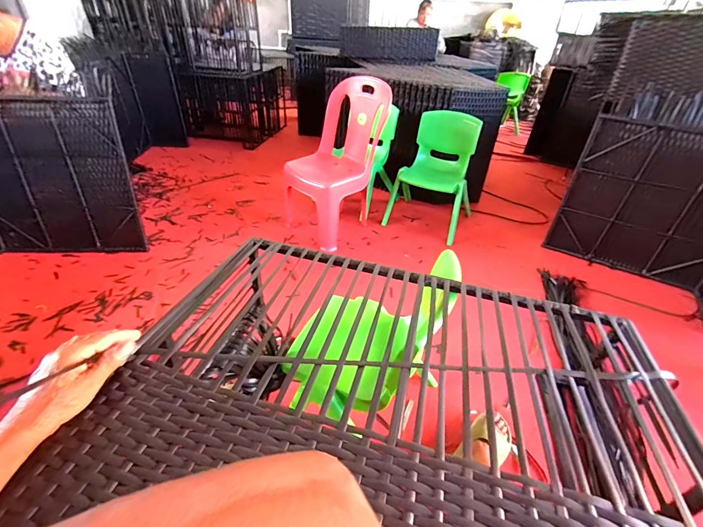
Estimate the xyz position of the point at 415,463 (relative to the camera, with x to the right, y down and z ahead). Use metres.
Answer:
(0.064, 0.201, 0.346)

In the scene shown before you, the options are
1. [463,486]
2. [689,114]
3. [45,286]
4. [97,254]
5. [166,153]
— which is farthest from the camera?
[166,153]

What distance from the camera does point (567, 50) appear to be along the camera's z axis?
88.47 inches

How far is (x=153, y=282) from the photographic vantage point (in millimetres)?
1363

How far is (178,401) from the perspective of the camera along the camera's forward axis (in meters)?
0.378

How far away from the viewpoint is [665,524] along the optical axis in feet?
1.060

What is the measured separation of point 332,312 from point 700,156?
1.427 metres

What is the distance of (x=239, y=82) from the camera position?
97.99 inches

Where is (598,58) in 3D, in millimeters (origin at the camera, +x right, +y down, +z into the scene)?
(1047, -869, 1461)

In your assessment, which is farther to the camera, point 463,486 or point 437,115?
point 437,115

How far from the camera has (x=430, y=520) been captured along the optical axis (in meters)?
0.308

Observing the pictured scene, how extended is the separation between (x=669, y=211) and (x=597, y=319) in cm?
119.0

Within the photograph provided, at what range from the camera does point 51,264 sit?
143.8 centimetres

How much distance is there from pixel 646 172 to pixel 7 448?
183.6cm

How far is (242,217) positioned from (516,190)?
1704mm

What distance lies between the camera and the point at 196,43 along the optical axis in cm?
234.4

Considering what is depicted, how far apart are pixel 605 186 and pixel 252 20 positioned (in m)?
2.388

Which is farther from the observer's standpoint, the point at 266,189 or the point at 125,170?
the point at 266,189

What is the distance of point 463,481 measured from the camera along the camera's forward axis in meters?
0.335

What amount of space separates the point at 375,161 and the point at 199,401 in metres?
1.558

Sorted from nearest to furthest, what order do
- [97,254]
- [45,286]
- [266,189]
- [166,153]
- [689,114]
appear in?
1. [689,114]
2. [45,286]
3. [97,254]
4. [266,189]
5. [166,153]

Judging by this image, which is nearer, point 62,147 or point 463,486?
point 463,486

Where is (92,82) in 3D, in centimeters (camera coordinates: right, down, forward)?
(-95.6, -66.9, 127.5)
